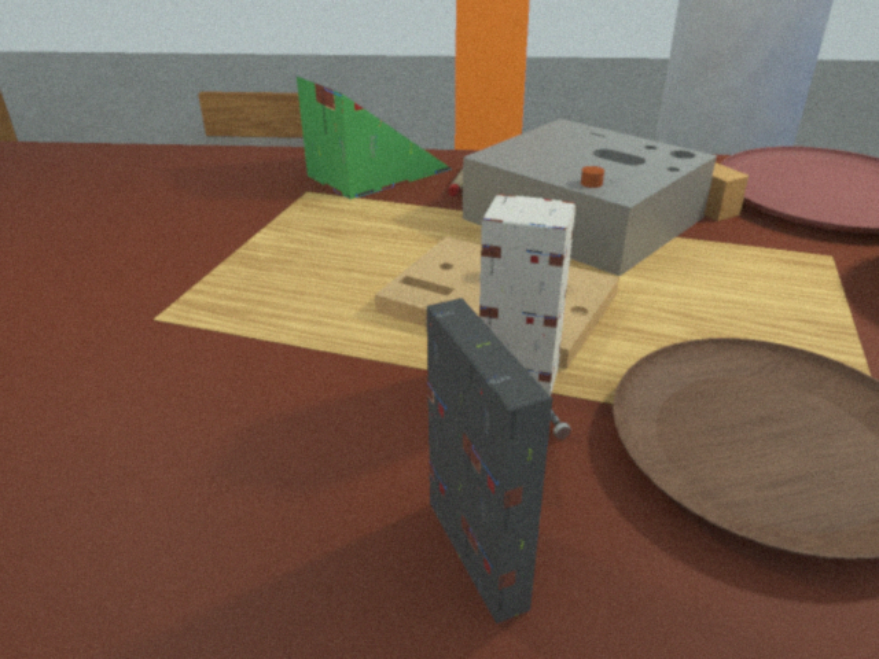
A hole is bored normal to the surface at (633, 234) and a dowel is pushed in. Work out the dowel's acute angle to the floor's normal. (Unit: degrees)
90°

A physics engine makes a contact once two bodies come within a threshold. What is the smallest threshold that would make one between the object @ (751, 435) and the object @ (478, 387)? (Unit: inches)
4.4 inches

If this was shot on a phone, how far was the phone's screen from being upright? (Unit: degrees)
33°

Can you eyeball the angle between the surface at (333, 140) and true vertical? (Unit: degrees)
0°

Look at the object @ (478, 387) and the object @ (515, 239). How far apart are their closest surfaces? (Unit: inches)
4.4 inches

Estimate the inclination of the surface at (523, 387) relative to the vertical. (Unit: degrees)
90°

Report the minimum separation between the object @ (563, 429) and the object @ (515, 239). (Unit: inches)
0.4 inches

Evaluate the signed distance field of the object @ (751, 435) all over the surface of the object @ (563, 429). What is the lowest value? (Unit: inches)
1.3 inches

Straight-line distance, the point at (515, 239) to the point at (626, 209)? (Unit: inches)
9.5 inches

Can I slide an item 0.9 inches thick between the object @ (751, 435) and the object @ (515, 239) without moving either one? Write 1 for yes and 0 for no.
1

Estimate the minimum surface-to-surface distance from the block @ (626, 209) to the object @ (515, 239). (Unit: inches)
7.0 inches

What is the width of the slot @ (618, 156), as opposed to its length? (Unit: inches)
1.3 inches

